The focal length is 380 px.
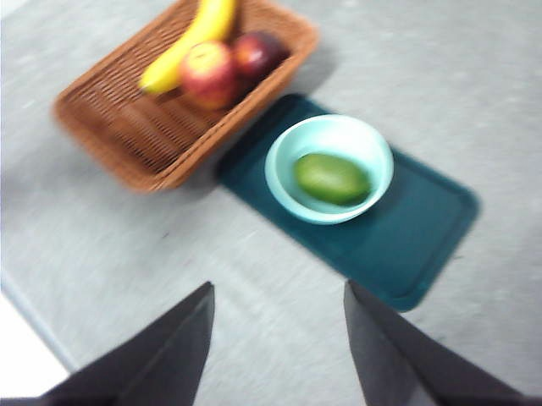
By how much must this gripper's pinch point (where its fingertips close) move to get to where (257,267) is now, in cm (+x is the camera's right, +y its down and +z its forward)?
(-2.2, 4.1, 28.3)

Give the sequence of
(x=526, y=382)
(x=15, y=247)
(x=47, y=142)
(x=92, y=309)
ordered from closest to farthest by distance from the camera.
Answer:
(x=526, y=382) → (x=92, y=309) → (x=15, y=247) → (x=47, y=142)

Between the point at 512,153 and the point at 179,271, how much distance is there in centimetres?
39.5

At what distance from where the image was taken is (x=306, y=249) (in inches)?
16.13

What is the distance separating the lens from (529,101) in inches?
18.22

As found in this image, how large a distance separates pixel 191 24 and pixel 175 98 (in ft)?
0.35

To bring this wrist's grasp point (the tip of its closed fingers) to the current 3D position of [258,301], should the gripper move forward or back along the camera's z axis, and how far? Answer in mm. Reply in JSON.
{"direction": "forward", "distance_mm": 267}

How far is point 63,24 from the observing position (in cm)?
60.1

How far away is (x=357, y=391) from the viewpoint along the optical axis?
0.35 meters

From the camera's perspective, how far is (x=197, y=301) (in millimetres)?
106

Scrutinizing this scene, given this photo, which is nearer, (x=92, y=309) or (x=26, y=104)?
(x=92, y=309)

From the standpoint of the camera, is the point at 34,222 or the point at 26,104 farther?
the point at 26,104

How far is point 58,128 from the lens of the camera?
0.51 meters

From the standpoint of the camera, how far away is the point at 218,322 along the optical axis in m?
0.38

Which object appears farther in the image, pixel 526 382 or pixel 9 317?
pixel 9 317

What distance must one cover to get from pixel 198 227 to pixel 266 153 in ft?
0.39

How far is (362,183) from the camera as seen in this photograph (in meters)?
0.39

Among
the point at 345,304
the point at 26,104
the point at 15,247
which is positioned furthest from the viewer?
the point at 26,104

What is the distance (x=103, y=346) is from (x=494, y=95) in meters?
0.53

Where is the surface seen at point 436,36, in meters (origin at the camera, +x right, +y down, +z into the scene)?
(0.215, -0.224, 0.520)

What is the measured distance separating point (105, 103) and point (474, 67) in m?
0.47

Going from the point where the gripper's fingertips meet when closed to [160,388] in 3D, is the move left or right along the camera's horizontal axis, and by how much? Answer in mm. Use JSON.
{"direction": "left", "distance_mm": 26}

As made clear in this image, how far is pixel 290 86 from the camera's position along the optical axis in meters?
0.51

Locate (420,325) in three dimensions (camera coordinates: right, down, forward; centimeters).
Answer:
(13.6, 11.8, 36.7)

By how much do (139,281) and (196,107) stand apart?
22.8 cm

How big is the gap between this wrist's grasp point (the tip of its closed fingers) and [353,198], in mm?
274

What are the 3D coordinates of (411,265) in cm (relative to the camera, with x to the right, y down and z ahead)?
(13.5, 6.4, 38.8)
